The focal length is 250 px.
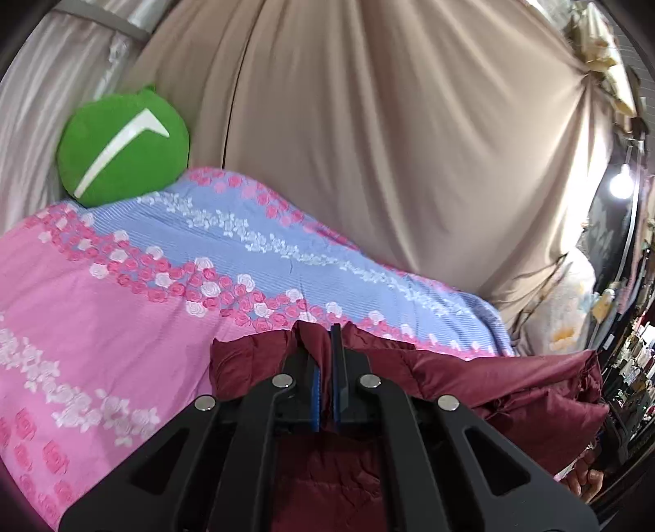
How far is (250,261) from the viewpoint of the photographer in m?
0.52

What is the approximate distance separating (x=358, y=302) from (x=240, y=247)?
0.30 m

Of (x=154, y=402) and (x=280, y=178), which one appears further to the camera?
(x=280, y=178)

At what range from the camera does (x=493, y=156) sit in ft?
1.78

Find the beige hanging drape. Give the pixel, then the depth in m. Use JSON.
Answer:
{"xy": [389, 143], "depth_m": 0.548}

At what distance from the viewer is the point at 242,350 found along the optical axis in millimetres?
302

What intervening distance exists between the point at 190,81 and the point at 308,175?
42.0cm

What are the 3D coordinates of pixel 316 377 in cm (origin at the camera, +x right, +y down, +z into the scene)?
(-0.4, 3.9, 8.2)

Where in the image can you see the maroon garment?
[491, 385]

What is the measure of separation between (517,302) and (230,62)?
47.58 inches

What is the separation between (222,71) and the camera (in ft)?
1.44

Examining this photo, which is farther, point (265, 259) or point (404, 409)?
point (265, 259)

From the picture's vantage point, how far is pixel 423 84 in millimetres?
439

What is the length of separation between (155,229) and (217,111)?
332 millimetres

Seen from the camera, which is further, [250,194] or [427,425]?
[250,194]

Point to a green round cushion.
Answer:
(123,143)

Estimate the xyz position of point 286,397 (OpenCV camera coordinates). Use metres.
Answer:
(-0.013, 0.042, 0.072)

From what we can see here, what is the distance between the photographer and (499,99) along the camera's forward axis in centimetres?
43.8

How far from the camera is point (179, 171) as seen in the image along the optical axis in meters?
0.54

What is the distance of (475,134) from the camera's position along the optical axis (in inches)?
19.93
